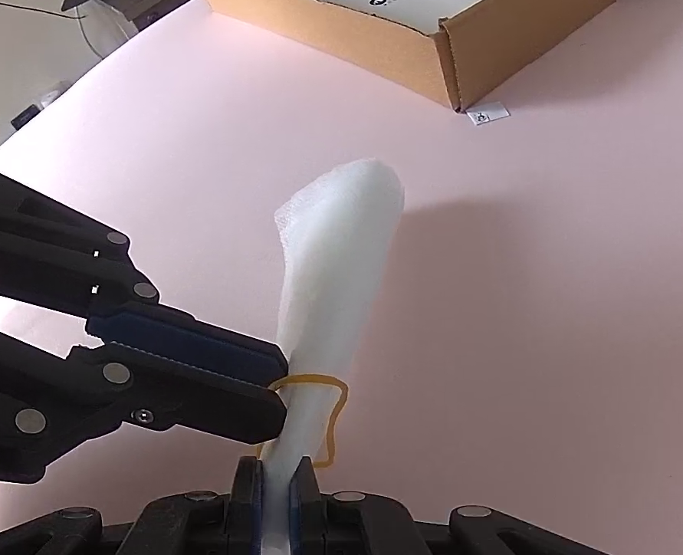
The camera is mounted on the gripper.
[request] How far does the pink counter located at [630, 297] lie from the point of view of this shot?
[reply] About 19.8 centimeters.
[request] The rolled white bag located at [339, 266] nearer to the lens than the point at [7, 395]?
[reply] No
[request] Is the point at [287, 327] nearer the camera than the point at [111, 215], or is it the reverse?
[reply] Going with the point at [287, 327].
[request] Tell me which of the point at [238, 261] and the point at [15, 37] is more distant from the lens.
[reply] That would be the point at [15, 37].
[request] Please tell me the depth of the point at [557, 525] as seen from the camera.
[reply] Depth: 15.9 centimeters.
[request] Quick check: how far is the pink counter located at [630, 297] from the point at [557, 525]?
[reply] About 8.9 centimeters, straight-line.
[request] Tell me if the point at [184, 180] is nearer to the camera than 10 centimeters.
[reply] No
